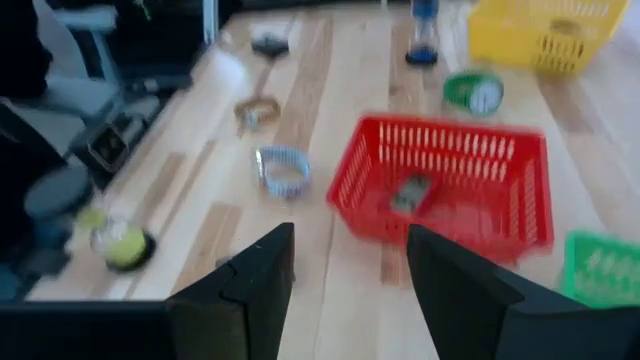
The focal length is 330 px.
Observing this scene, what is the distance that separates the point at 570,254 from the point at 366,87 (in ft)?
0.998

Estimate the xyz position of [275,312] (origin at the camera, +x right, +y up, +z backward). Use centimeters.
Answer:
(-1.2, -3.3, -8.1)

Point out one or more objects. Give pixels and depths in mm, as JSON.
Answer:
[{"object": "red basket", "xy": [439, 190], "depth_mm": 305}]

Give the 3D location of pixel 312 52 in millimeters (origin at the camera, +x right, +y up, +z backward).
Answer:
(-14, 207, -515)

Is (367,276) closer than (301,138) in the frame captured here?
Yes

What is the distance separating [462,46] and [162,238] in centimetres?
46.2

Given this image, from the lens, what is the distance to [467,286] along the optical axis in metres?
0.070

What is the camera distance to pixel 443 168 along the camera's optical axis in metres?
0.313

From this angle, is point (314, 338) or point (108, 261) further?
point (108, 261)

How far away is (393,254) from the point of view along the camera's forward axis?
272 mm

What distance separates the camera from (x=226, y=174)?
1.195ft

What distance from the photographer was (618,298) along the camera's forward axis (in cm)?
21.7

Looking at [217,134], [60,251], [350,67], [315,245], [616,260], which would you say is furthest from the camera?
[350,67]

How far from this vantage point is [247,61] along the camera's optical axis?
52.9 cm

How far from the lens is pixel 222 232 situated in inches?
12.32

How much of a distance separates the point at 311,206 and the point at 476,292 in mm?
254

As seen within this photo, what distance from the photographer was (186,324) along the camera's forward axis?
39 millimetres

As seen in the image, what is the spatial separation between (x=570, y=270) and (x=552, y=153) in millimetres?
165
